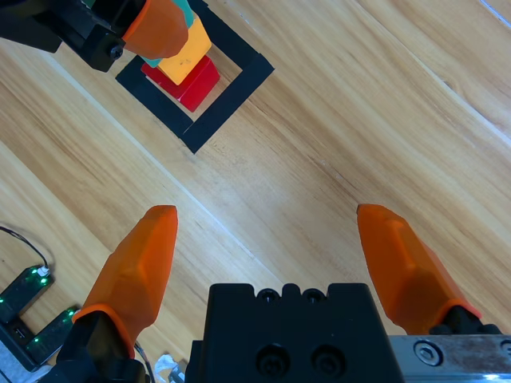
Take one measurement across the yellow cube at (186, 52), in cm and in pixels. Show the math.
Real size ≈ 4.0 cm
Edges: (169, 76), (204, 29)
Size in the image = √((204 - 169)² + (76 - 29)²) = 59 px
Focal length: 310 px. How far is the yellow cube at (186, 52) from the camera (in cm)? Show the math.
Distance = focal length · real size / size in the image = 310 · 4.0 / 59 = 21.0 cm
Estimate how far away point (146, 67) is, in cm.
24.4
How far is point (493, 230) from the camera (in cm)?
26.0
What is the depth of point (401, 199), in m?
0.266
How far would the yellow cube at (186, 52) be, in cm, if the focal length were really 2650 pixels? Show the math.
Distance = focal length · real size / size in the image = 2650 · 4.0 / 59 = 179.7 cm
